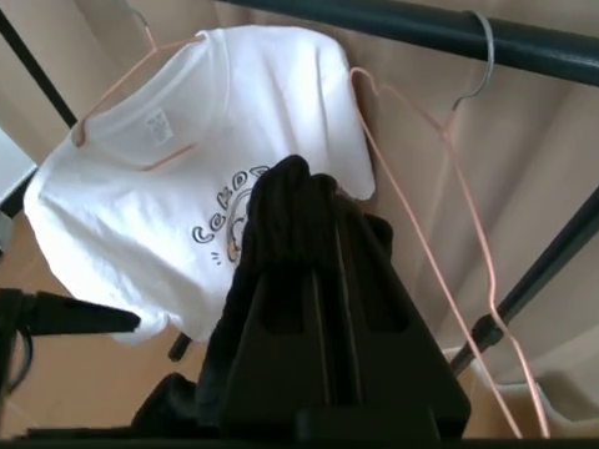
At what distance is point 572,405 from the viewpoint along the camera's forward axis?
1085 mm

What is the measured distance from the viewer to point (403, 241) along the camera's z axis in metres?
0.875

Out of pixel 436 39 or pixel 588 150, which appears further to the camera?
pixel 588 150

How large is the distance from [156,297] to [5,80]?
3.350 feet

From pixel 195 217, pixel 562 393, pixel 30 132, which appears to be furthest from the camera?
pixel 30 132

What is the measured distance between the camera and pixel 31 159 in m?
1.562

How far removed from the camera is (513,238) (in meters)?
0.680

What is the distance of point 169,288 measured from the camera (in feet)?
2.145

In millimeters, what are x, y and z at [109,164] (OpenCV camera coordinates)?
(-213, -68, 446)

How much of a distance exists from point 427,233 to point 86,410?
3.798 ft

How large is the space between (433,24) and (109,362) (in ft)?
4.664

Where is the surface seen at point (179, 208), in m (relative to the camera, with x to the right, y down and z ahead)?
(-0.165, -0.022, 0.551)

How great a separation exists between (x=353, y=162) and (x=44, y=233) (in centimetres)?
43.4

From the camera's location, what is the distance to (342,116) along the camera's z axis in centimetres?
57.3

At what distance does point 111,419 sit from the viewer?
1.227 m

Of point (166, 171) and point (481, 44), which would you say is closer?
point (481, 44)

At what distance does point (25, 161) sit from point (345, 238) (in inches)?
71.08

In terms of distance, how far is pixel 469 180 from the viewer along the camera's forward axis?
64.9 cm

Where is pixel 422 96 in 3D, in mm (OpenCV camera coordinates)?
(163, -171, 546)

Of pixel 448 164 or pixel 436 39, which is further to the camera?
pixel 448 164

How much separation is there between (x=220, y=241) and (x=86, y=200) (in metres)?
0.222

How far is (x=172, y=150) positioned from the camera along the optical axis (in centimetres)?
48.1

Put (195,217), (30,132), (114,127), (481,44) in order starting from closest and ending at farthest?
(481,44) < (114,127) < (195,217) < (30,132)
